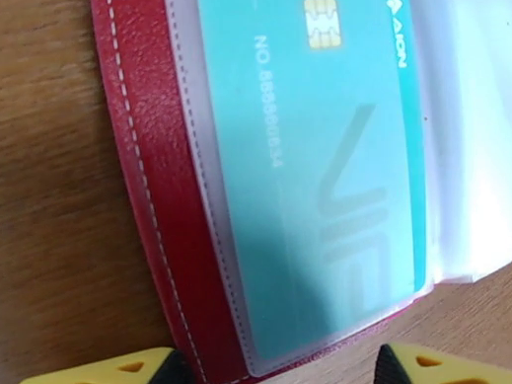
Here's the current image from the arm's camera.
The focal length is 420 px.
<question>Would the gripper fingertips be able to reach the teal credit card @ x=312, y=158 by moving at most 3 in in a straight line?</question>
<answer>Yes</answer>
<question>Which direction, right or left, would a robot push the red card holder @ x=140, y=137 to get it to the teal credit card @ x=312, y=158?</question>
<answer>Right</answer>
